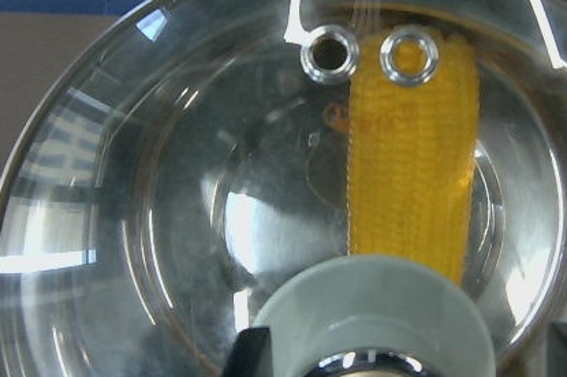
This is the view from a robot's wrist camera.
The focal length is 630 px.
In the wrist view, the vertical jog that puts the tool tip in line with the corn is 0.044 m up.
In this image, the lid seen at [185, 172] sits on the gripper's left.
The off-center distance of the corn from the gripper centerline is 0.008 m right.
Measured in the wrist cam image, the lid's vertical distance from the end effector's aim line is 0.028 m up.
The fingertips would draw level with the lid after a forward move of 0.101 m.
